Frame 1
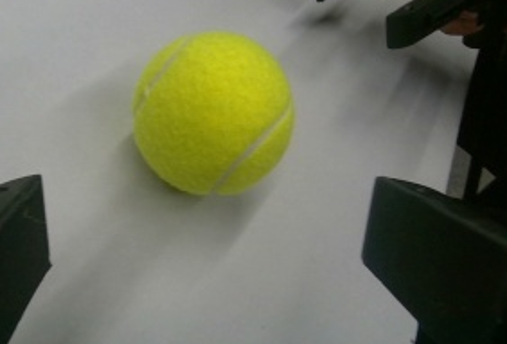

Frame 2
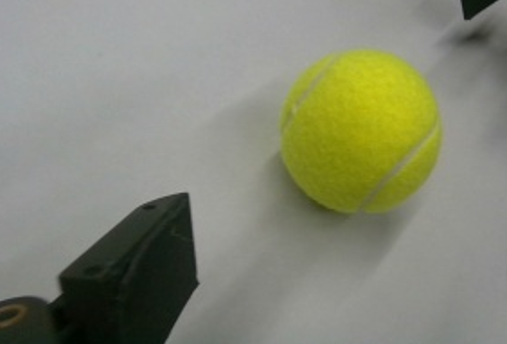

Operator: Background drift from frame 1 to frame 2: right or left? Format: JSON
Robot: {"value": "right"}
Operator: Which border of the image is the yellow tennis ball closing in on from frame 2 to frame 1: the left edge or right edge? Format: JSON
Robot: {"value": "left edge"}
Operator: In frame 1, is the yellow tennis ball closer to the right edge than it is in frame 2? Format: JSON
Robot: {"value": "no"}
